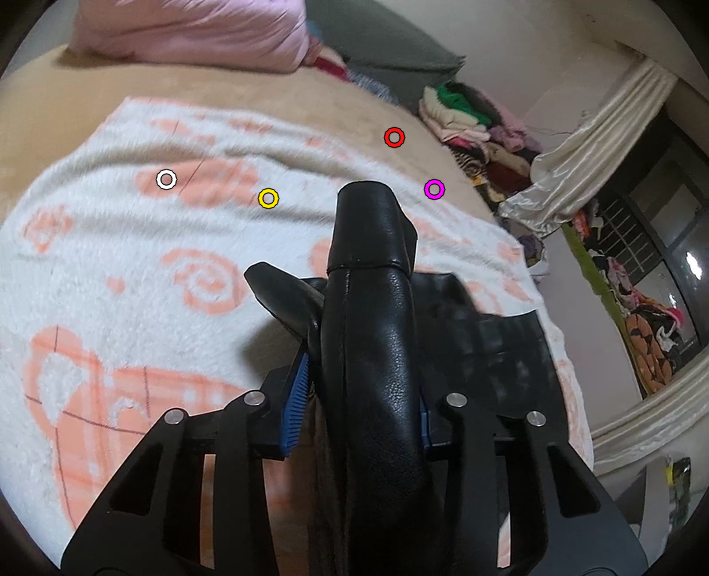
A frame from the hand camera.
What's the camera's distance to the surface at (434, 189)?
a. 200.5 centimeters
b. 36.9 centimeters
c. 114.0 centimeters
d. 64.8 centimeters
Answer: d. 64.8 centimeters
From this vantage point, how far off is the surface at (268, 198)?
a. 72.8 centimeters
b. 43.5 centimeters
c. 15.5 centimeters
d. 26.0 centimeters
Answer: d. 26.0 centimeters
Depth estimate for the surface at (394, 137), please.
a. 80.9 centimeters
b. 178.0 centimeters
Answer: a. 80.9 centimeters
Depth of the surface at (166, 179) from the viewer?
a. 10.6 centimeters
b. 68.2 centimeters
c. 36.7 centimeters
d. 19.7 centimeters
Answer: d. 19.7 centimeters
